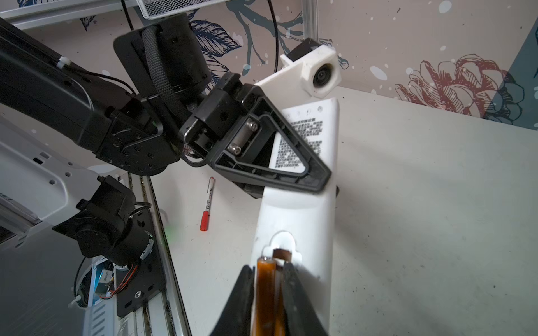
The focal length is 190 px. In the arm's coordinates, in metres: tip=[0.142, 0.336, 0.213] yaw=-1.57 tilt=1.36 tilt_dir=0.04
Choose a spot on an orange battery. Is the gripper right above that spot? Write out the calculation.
Orange battery: pixel (264, 291)
Going straight down, the gripper lands at: (265, 272)
Offset right in the image ~ 0.000 m
Offset up in the image ~ -0.008 m
Image right, in the arm's axes = (cos(yaw), sin(yaw)) = (cos(-1.57), sin(-1.57)) = (0.001, -1.000)
Image up, in the arm's axes = (-sin(yaw), cos(yaw)) = (1.000, 0.001)
Move = offset right * image right + offset up * image up = 0.000 * (0.001, -1.000) + (-0.008) * (1.000, 0.001) = (-0.008, 0.000) m
New position = tip + move = (0.142, 0.336) + (-0.008, 0.000) = (0.134, 0.336) m
Distance to move = sqrt((-0.008)**2 + 0.000**2) = 0.008 m
Lined up (within 0.02 m)? 0.008 < 0.02, so yes
